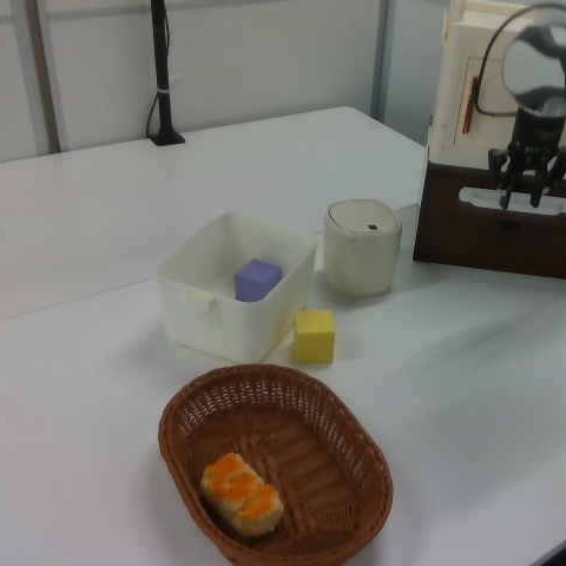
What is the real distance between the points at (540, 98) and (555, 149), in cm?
23.4
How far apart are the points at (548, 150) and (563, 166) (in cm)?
4.4
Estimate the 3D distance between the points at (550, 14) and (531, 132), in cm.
17.5
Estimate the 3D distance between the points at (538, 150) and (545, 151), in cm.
1.3
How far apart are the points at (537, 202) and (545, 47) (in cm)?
35.7
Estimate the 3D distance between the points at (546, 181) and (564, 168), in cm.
3.4
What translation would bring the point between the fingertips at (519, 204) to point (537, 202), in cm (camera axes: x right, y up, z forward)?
2.8, 0.3, -0.5
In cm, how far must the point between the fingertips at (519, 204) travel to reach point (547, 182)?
6.1
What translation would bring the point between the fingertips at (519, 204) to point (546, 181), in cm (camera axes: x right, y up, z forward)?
3.7, 3.5, -3.5
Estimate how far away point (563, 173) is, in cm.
116.9
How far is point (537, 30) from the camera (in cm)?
90.5
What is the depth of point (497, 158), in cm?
112.5
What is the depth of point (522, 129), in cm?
109.8
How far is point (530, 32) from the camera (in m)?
0.913
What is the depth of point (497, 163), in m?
1.130
